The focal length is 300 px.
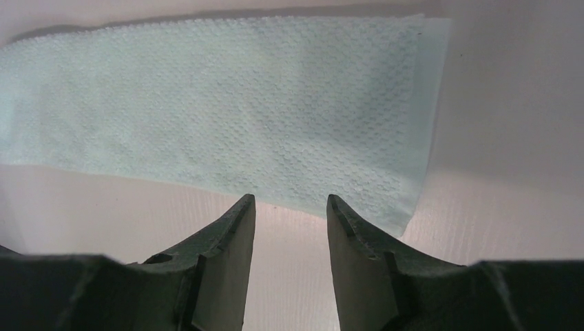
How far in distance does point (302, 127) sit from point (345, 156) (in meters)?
0.03

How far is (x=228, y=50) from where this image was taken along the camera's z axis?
0.616 ft

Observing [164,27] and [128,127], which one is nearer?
[164,27]

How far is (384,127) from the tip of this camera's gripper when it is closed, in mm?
65

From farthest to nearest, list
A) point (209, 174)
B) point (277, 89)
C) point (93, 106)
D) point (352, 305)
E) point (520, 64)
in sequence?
point (93, 106) → point (209, 174) → point (277, 89) → point (520, 64) → point (352, 305)

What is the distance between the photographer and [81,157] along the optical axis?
29.2cm

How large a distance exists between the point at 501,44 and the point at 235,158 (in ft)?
0.54

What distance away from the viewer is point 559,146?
132 millimetres

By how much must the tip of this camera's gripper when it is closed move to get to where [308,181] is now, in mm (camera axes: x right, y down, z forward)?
(11, -7, 42)

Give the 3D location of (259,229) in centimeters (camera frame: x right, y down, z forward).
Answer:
(-2.7, 4.9, 22.5)

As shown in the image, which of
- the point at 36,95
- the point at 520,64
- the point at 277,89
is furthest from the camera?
the point at 36,95

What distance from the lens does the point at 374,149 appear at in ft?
0.55

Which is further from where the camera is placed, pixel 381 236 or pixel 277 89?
pixel 277 89

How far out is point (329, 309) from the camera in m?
0.22

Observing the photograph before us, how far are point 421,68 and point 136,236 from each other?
0.959 feet

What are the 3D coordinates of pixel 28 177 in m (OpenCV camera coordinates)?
(-0.321, 0.014, 0.354)

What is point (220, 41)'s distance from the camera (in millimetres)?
188

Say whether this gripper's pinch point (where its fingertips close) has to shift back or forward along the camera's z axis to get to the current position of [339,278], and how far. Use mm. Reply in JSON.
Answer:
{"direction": "back", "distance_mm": 45}

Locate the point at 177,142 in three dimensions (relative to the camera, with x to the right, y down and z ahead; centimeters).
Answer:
(-9.0, -1.8, 22.8)

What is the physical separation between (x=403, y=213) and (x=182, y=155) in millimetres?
165

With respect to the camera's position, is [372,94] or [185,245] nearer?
[185,245]

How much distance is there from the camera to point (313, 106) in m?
0.18

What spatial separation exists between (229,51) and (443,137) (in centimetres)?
13.6

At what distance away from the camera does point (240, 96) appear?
0.19 m

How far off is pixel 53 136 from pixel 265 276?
0.26m

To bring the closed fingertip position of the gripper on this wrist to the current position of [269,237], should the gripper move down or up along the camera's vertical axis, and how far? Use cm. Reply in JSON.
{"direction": "down", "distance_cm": 3.7}

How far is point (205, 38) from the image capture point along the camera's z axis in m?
0.19
